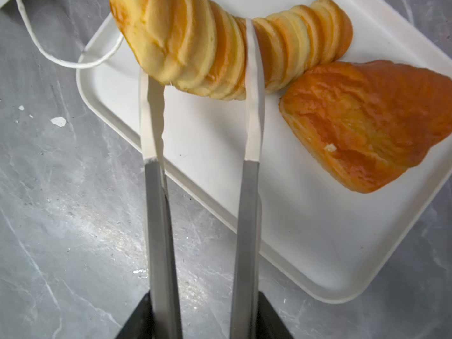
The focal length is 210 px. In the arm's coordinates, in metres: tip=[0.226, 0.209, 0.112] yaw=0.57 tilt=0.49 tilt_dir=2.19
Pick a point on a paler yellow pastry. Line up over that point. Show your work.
Paler yellow pastry: pixel (185, 37)
Spot straight below the gripper: (203, 242)
Offset right in the picture ≈ -0.007 m
Offset up in the picture ≈ 0.113 m
Picture right, in the arm's axes = (cos(yaw), sin(yaw)) = (cos(0.57), sin(0.57)) = (0.842, 0.540)
Picture up, in the arm's axes = (-sin(yaw), cos(yaw)) = (-0.540, 0.842)
Move = offset right × picture right + offset up × picture up = -0.007 × (0.842, 0.540) + 0.113 × (-0.540, 0.842) = (-0.067, 0.091) m
Target = tip + move = (0.226, 0.209) + (-0.067, 0.091) = (0.159, 0.300) m
Length of the move = √((-0.067)² + 0.091²) = 0.113 m
Already lined up (within 0.02 m)? 0.113 ≥ 0.02, so no
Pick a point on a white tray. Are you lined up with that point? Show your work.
White tray: pixel (333, 232)
Spot straight below the gripper: (203, 242)
Offset right in the picture ≈ 0.117 m
Offset up in the picture ≈ 0.009 m
Picture right, in the arm's axes = (cos(yaw), sin(yaw)) = (cos(0.57), sin(0.57)) = (0.842, 0.540)
Picture up, in the arm's axes = (-sin(yaw), cos(yaw)) = (-0.540, 0.842)
Move = offset right × picture right + offset up × picture up = 0.117 × (0.842, 0.540) + 0.009 × (-0.540, 0.842) = (0.094, 0.071) m
Target = tip + move = (0.226, 0.209) + (0.094, 0.071) = (0.320, 0.280) m
Length of the move = √(0.094² + 0.071²) = 0.118 m
Lined up (within 0.02 m)? 0.118 ≥ 0.02, so no
